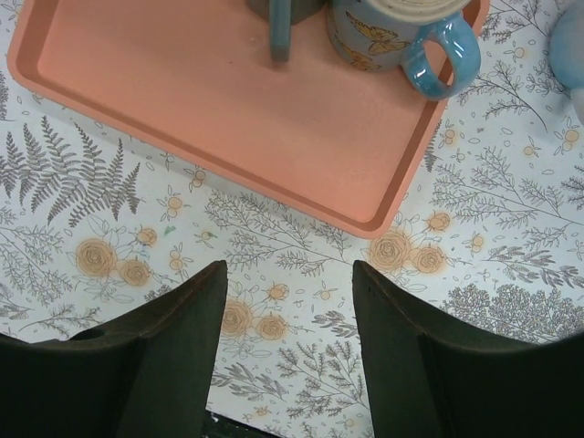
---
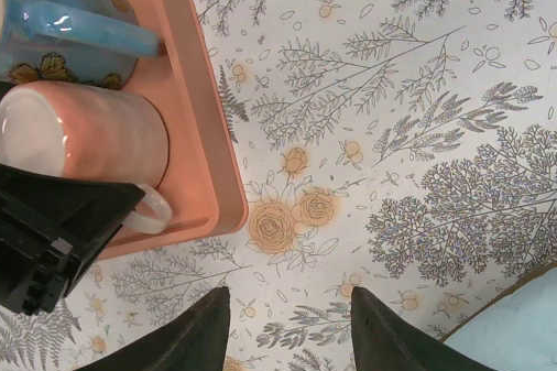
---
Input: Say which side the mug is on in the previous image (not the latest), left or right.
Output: right
